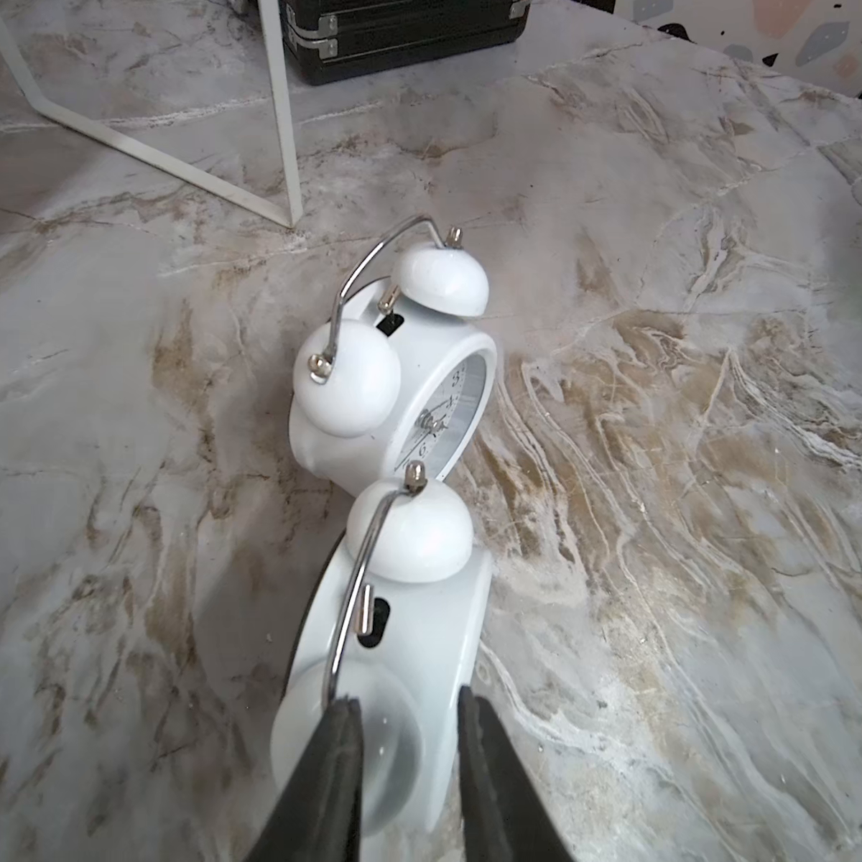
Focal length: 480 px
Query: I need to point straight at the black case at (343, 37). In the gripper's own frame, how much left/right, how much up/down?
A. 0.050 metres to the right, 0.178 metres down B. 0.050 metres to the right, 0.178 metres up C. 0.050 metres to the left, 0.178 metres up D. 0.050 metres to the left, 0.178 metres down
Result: C
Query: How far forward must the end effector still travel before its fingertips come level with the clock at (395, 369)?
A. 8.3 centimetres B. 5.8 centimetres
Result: A
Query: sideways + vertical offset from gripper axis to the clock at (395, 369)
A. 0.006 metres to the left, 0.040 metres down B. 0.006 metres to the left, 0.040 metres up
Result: B
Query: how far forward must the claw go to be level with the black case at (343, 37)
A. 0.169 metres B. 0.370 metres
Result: B
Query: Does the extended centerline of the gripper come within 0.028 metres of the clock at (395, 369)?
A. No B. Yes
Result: A
